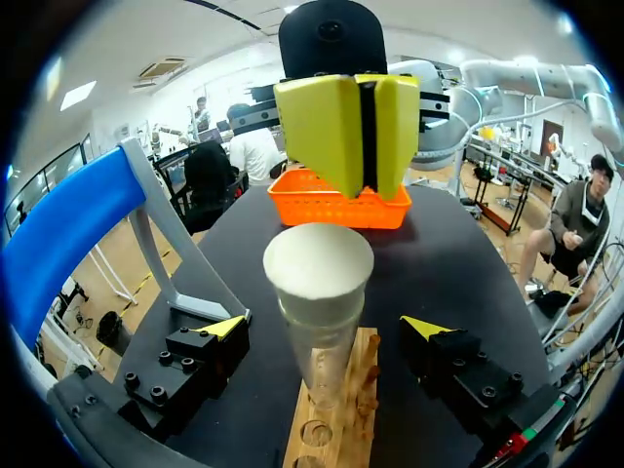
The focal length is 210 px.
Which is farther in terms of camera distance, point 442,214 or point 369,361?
point 442,214

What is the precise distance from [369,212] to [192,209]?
119.2 cm

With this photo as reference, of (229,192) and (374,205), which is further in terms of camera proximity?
(229,192)

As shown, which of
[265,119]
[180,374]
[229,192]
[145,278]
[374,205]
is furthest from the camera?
[145,278]

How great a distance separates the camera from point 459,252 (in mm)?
357

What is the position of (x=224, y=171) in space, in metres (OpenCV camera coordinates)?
(-0.562, -0.423, 1.055)

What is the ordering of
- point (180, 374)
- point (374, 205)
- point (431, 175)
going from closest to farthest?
point (180, 374)
point (374, 205)
point (431, 175)

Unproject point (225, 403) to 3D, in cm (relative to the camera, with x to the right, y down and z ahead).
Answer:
(-11.5, 19.1, 17.3)

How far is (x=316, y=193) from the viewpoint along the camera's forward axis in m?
0.39

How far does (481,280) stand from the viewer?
292mm

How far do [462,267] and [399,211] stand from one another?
0.555 ft

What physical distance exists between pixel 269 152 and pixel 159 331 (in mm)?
1517

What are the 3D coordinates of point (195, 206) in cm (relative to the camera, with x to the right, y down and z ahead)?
(-81.2, -24.3, 114.1)

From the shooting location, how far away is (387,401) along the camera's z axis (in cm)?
17.3

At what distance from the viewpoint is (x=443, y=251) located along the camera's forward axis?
0.36 m

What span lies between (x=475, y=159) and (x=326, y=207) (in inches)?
219.74

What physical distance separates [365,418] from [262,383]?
0.12 meters

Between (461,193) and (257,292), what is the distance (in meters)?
2.57

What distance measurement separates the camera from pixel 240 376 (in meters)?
0.20

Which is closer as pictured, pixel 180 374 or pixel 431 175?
pixel 180 374

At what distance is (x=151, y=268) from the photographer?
0.23m

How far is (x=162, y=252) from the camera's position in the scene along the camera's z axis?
5.664ft

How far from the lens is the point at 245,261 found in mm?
376
